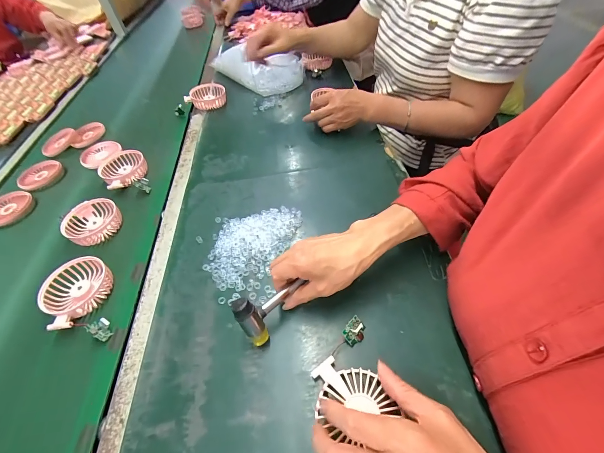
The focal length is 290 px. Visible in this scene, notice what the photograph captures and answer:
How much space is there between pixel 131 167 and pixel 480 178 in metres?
0.628

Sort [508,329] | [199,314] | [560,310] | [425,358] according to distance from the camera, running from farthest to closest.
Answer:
[199,314], [425,358], [508,329], [560,310]

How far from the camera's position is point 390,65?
60.9 cm

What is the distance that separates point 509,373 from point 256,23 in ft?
3.989

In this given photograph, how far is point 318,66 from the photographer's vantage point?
2.759 ft

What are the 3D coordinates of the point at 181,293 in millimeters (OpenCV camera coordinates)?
(-169, 94, 401)

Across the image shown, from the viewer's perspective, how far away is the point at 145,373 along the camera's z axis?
0.336 metres

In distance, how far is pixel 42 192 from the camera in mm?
589

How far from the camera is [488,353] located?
255mm

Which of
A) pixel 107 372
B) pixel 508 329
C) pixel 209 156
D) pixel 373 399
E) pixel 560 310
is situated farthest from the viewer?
pixel 209 156

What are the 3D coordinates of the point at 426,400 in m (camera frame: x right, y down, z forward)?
(0.106, 0.148, 0.243)

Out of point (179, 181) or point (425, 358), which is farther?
point (179, 181)

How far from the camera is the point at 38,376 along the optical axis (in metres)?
0.463

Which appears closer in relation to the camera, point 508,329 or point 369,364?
point 508,329

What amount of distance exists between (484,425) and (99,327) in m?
0.459

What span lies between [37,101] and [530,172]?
46.62 inches

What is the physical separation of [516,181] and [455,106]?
0.358 m

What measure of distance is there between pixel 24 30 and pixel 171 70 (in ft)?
2.119

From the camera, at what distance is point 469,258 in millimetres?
306

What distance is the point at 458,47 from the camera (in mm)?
492

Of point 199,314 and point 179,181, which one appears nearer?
point 199,314

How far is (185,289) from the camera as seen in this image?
0.405m

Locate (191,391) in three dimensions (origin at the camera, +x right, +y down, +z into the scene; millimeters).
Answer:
(-125, 186, 322)
